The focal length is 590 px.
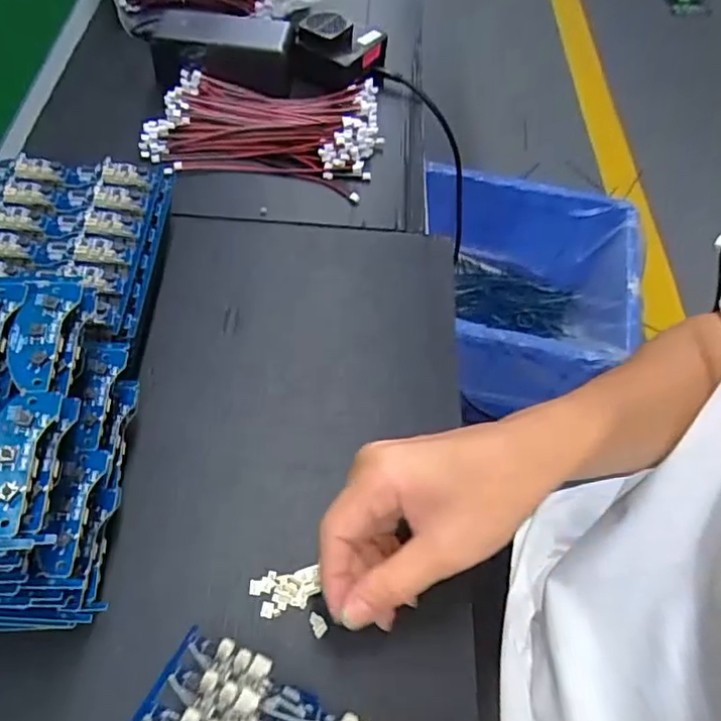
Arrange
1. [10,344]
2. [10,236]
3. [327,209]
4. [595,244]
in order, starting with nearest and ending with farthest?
[10,344], [10,236], [327,209], [595,244]

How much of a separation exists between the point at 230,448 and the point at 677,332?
0.286 m

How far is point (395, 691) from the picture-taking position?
13.03 inches

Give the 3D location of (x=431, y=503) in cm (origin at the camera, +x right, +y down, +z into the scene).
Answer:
(3.0, 6.6, 27.2)

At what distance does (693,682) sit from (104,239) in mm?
454

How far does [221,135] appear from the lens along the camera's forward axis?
20.63 inches

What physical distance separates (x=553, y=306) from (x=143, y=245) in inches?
44.48

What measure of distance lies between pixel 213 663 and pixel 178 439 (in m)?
0.150

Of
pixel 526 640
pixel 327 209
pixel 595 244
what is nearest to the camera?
pixel 526 640

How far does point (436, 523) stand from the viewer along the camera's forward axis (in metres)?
0.269

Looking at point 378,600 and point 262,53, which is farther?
point 262,53

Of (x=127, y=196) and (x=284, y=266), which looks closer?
(x=127, y=196)

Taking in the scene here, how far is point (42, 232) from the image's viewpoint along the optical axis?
38.2 cm

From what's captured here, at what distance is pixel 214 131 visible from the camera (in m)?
0.523

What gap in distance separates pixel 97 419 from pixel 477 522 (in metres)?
0.194

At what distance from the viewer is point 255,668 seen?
25.9cm

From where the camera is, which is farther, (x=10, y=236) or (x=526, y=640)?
(x=526, y=640)

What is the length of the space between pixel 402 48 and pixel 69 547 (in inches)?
42.78

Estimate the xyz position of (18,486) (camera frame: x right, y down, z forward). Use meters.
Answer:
(-0.131, 0.048, 0.206)

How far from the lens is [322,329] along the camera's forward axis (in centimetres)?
43.8

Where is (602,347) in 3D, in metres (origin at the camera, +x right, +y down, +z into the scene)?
(0.400, -0.017, 1.086)

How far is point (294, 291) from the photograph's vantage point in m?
0.453

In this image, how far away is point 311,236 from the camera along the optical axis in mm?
483
